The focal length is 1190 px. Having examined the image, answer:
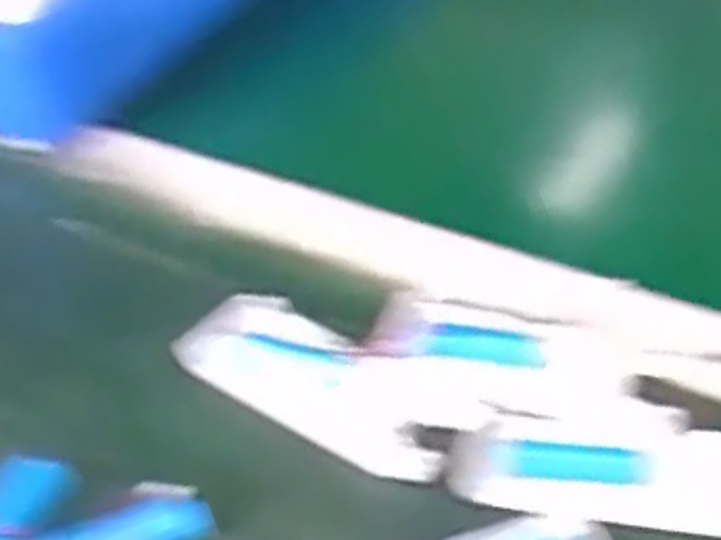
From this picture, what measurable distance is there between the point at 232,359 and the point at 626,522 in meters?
0.160

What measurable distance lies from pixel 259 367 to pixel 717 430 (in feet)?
0.560

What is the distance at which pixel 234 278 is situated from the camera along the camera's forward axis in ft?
1.616

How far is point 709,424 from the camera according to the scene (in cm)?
41.7

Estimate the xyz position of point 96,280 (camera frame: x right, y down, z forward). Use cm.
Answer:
(-11.0, 0.5, 50.4)

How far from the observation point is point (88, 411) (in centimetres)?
45.2

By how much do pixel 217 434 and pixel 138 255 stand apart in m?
0.105

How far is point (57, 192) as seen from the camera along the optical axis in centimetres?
54.5

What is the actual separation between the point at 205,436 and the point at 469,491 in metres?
0.102

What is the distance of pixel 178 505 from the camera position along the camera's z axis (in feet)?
1.303

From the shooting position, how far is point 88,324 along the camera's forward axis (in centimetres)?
48.7

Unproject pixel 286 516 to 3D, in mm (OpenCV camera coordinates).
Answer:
(-26, 85, 407)

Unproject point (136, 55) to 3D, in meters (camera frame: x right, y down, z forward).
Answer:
(-0.123, -0.117, 0.675)

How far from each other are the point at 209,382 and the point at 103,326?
6.0cm

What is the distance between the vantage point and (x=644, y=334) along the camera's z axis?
45.4 centimetres

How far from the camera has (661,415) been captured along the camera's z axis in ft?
1.375

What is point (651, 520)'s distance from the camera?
15.61 inches
